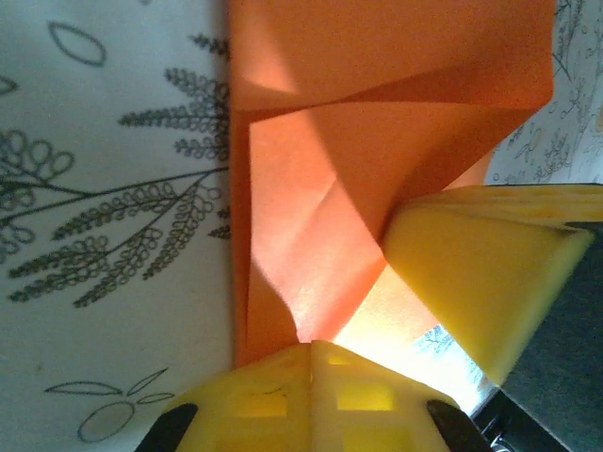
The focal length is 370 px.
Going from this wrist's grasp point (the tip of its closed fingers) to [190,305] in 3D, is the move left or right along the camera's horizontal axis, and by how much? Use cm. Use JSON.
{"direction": "left", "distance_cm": 2.2}

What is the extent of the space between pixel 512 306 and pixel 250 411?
54 mm

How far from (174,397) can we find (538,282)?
0.236 ft

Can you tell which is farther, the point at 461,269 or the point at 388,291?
the point at 388,291

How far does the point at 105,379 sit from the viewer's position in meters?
0.06

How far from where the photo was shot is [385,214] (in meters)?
0.09

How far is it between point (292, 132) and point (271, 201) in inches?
0.49

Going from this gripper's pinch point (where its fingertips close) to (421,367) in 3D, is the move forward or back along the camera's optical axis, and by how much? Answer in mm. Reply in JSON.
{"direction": "forward", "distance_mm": 70}

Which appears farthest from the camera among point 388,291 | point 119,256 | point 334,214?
point 388,291

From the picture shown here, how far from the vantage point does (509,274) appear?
2.79 inches

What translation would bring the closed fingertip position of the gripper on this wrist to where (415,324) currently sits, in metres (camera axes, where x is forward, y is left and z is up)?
(0.043, -0.040, -0.002)

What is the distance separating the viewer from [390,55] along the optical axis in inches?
2.70

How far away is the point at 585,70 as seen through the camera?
147 mm

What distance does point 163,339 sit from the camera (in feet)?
0.21

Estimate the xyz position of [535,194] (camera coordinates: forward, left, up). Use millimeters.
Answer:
(95, -60, 8)

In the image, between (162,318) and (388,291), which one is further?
(388,291)

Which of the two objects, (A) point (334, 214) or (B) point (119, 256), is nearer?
(B) point (119, 256)

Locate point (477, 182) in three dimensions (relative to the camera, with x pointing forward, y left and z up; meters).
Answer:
(0.120, -0.056, 0.015)

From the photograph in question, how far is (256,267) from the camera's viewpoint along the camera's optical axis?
6.9 cm

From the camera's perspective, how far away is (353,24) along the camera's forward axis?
0.06m

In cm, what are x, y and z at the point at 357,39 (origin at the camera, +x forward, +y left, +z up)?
(6.2, -0.9, 3.2)

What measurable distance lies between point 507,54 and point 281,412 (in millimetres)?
105

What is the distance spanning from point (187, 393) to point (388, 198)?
60 mm

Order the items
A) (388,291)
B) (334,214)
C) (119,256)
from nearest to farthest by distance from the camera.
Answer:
(119,256)
(334,214)
(388,291)

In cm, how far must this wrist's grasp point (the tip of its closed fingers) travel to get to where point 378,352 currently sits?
4.1

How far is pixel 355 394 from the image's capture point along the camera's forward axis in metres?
0.07
